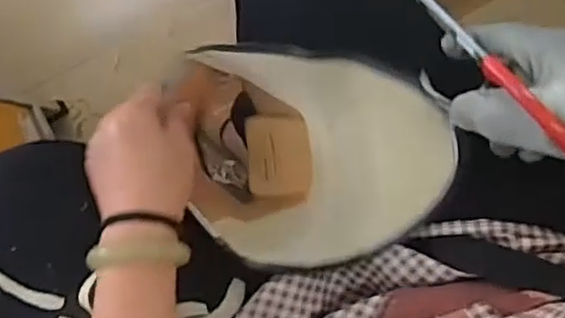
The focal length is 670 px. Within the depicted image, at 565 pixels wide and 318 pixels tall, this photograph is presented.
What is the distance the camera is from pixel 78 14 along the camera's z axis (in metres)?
1.20

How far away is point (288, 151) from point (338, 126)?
0.05m

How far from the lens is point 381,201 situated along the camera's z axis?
1.642 ft

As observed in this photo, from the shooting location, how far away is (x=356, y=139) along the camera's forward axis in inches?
19.10

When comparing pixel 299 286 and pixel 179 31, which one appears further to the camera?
pixel 179 31

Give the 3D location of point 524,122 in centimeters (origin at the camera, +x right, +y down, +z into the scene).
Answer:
(14.5, -2.2, 39.6)

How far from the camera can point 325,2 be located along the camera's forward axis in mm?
530

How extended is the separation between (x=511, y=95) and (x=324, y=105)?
0.14 m

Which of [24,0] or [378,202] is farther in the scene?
[24,0]

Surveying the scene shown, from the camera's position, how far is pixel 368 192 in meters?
0.49

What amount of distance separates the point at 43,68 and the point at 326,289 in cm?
86.7

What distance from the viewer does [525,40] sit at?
0.41 meters

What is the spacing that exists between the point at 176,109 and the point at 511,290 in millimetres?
265

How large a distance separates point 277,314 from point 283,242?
0.05 metres

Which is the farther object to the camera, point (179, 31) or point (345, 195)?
point (179, 31)

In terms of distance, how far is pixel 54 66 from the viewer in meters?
1.20

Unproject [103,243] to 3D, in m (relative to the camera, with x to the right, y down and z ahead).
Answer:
(-0.116, 0.055, 0.436)

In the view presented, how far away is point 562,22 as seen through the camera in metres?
1.10

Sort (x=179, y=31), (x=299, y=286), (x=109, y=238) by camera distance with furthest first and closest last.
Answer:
(x=179, y=31) → (x=299, y=286) → (x=109, y=238)

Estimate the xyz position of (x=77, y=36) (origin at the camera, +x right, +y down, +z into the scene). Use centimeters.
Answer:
(-36.5, -21.7, 119.9)

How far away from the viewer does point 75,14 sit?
3.954ft

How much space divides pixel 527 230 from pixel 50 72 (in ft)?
3.14

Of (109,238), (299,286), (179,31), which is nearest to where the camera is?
(109,238)
